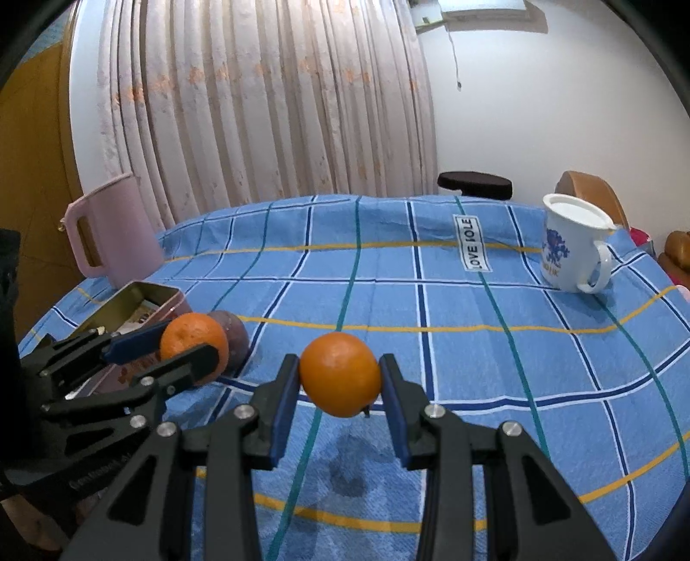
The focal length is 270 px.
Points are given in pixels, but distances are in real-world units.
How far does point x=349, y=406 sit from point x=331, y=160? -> 154.0 centimeters
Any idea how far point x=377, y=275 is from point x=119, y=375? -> 29.5 centimeters
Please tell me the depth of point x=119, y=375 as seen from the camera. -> 17.2 centimeters
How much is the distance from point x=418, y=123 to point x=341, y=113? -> 93.1 centimeters
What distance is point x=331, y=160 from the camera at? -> 139.8 centimeters
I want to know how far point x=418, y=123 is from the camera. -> 184.2 centimeters
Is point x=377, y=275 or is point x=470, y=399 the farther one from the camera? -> point x=377, y=275
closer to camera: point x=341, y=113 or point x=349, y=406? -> point x=349, y=406
